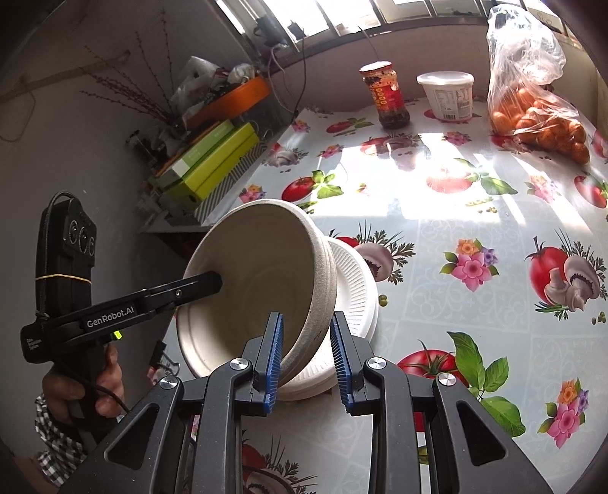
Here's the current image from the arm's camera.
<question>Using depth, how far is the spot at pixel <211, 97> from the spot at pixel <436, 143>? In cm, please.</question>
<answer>66.3</answer>
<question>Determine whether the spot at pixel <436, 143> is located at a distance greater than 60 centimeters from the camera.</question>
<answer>no</answer>
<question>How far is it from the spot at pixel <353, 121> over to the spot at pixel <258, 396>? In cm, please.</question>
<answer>59.9</answer>
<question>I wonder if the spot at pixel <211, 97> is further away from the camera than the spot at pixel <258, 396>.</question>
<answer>yes</answer>
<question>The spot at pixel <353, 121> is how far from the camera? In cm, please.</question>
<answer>50.2</answer>
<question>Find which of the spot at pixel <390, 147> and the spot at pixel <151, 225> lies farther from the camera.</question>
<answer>spot at pixel <151, 225></answer>
